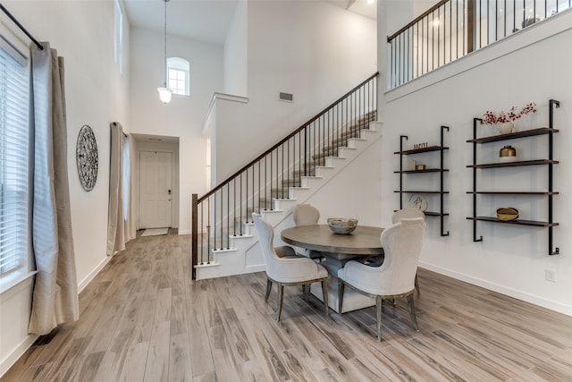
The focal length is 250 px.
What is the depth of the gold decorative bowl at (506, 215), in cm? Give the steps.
Edge pixels: (496, 214), (519, 213)
Physical size ≈ 25.5 cm
Apparent size = √((519 - 496)² + (214 - 213)²) = 23 px
Distance from the camera = focal length · physical size / apparent size = 250 · 25.5 / 23 = 277.2 cm
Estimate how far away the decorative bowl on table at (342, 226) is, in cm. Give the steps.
Edge pixels: (327, 222), (358, 222)
Physical size ≈ 33.4 cm
Apparent size = 358 - 327 = 31 px
Distance from the camera = focal length · physical size / apparent size = 250 · 33.4 / 31 = 269.4 cm
